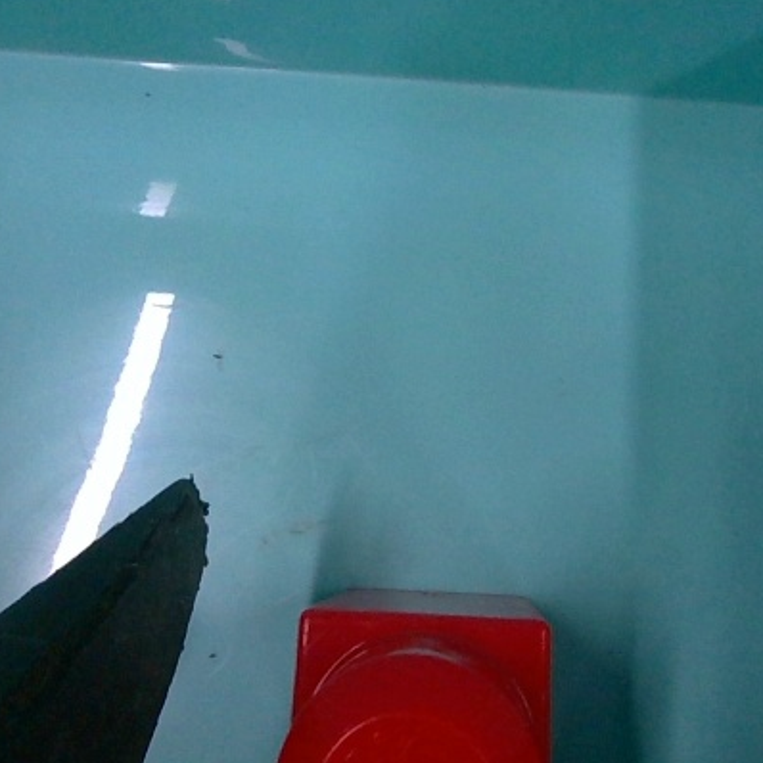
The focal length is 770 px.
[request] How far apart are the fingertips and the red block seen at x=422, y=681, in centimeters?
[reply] Around 3.0 cm to the red block seen at x=422, y=681.
